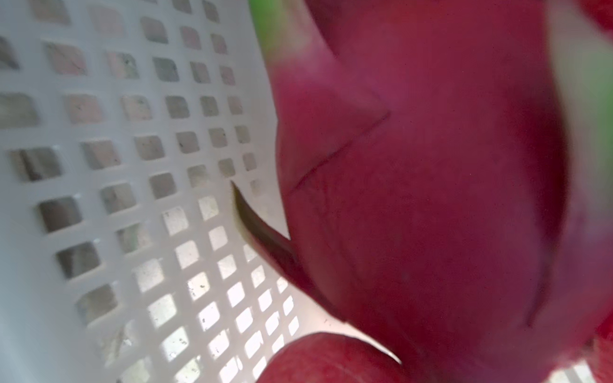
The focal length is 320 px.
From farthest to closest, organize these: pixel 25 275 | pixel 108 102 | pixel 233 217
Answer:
pixel 233 217 → pixel 108 102 → pixel 25 275

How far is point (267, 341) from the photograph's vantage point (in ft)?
0.420

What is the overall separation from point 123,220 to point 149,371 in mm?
38

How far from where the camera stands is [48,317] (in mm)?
69

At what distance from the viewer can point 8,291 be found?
65mm

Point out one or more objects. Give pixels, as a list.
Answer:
- pink dragon fruit (437, 201)

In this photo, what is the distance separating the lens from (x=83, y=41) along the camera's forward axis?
87 mm

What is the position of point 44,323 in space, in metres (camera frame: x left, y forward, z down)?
(0.054, 0.068, 0.026)

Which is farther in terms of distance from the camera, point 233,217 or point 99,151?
point 233,217

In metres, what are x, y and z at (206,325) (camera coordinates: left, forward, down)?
(0.032, 0.103, 0.042)

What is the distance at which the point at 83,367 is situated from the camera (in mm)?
72

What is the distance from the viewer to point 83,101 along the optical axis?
0.275 ft

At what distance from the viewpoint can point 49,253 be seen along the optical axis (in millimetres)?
71

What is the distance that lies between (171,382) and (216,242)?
0.137 ft

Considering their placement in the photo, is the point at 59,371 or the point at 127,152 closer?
the point at 59,371

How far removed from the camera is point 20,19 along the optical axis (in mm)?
76

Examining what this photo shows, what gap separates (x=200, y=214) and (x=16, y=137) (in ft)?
0.156
